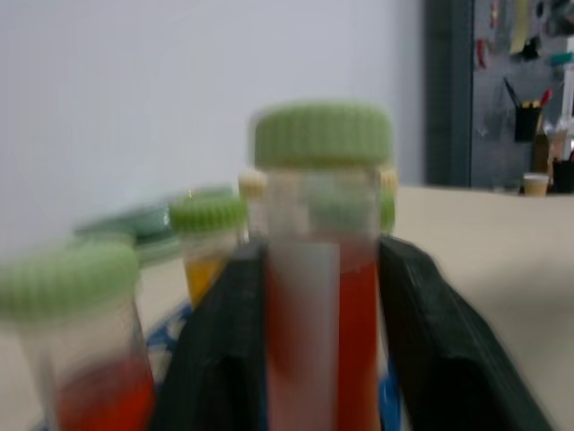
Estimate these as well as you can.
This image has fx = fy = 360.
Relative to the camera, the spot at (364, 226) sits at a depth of 3 inches.
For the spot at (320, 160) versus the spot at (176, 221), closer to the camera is the spot at (320, 160).
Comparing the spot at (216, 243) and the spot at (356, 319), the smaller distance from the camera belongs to the spot at (356, 319).
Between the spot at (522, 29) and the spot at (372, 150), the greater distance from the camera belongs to the spot at (522, 29).
